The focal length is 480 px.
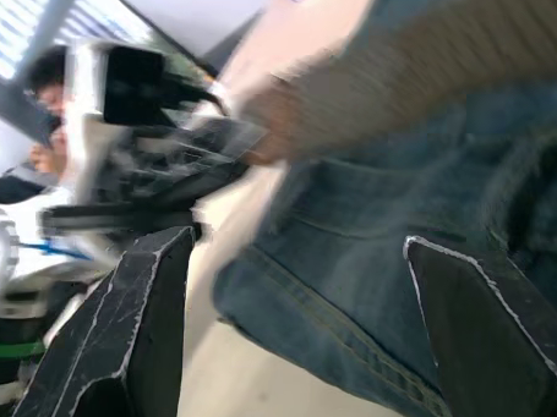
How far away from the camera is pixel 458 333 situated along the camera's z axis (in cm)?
8.3

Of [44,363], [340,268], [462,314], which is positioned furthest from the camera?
[340,268]

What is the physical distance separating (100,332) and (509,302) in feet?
0.190

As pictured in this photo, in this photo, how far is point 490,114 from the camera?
0.681 ft

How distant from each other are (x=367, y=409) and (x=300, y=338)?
0.159 feet

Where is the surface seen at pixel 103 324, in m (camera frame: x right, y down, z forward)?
(-0.024, 0.016, 0.066)

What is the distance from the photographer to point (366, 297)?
202mm

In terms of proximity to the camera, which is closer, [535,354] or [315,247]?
[535,354]

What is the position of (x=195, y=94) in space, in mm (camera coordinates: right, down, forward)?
(-47, -64, 267)

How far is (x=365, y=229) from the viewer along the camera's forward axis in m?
0.236

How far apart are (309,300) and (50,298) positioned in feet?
0.556

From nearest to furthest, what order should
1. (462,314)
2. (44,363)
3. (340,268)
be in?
(44,363) < (462,314) < (340,268)

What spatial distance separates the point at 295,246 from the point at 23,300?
0.166m

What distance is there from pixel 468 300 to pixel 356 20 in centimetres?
41.9

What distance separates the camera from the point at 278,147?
0.208 m

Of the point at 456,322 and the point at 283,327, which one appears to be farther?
the point at 283,327

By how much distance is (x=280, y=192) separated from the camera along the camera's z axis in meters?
0.310

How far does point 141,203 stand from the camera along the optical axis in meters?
0.210

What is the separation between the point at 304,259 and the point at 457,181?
0.097 meters

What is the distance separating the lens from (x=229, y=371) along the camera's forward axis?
27.6 centimetres

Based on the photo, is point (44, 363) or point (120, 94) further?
point (120, 94)

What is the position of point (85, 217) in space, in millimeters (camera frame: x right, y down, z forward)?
(-82, 4, 204)

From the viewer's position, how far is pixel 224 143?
207 millimetres
